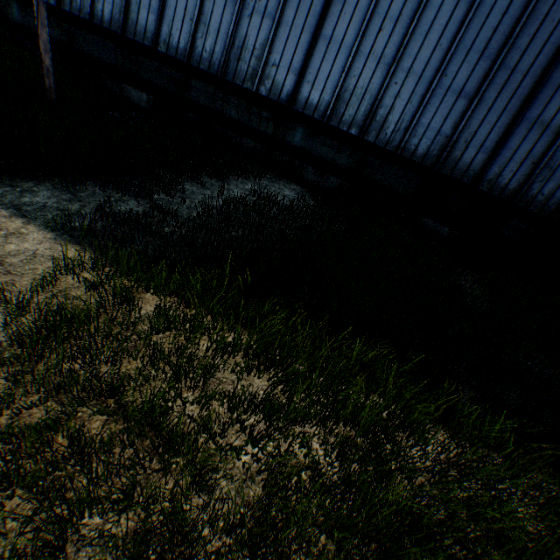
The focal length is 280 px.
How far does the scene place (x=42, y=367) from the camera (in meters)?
2.81

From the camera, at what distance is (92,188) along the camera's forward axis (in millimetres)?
5723

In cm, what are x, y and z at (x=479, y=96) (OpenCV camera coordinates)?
(644, -593, 905)

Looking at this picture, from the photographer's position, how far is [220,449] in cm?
262

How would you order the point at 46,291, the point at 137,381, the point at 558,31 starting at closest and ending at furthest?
the point at 137,381 → the point at 46,291 → the point at 558,31

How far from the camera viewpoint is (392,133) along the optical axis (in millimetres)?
9969

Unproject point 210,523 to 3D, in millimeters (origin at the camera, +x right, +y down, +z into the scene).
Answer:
(-519, 1819, 2090)

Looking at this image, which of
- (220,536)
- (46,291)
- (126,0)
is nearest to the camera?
(220,536)

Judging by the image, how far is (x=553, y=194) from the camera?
9492 millimetres

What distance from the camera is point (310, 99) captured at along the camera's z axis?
402 inches

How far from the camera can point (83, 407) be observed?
103 inches

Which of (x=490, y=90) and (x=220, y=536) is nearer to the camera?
(x=220, y=536)

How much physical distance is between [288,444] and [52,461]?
2.06 metres

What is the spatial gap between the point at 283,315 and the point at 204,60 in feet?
37.2

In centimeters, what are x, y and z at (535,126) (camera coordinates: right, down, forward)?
(828, -497, 906)

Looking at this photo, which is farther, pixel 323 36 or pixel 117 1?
pixel 117 1

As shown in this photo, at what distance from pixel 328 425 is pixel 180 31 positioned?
13799 mm

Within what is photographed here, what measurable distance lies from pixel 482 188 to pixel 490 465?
9.65 m

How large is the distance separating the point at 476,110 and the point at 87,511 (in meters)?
13.0

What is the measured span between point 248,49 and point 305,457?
1259cm

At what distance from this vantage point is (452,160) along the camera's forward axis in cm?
982

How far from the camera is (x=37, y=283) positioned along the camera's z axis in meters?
3.54

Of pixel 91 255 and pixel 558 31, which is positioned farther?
pixel 558 31
